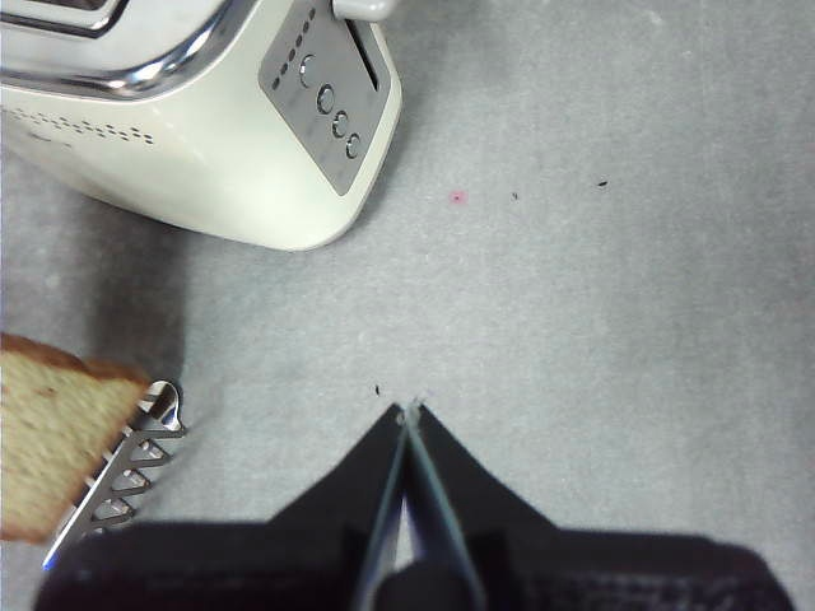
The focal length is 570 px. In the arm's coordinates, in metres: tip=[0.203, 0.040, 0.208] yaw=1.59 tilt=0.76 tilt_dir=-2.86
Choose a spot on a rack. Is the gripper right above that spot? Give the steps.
Rack: pixel (129, 476)
Spot straight below the gripper: (498, 474)
Offset right in the picture ≈ -0.225 m
Offset up in the picture ≈ -0.002 m
Picture right, in the arm's axes = (cos(yaw), sin(yaw)) = (cos(1.59), sin(1.59)) = (-0.019, 1.000)
Picture up, in the arm's axes = (-sin(yaw), cos(yaw)) = (-1.000, -0.019)
Move = offset right × picture right + offset up × picture up = -0.225 × (-0.019, 1.000) + (-0.002) × (-1.000, -0.019) = (0.006, -0.225) m
Goal = tip + move = (0.203, 0.040) + (0.006, -0.225) = (0.209, -0.185) m
Length of the move = √(0.006² + (-0.225)²) = 0.225 m
Lined up (within 0.02 m)? 0.225 ≥ 0.02, so no
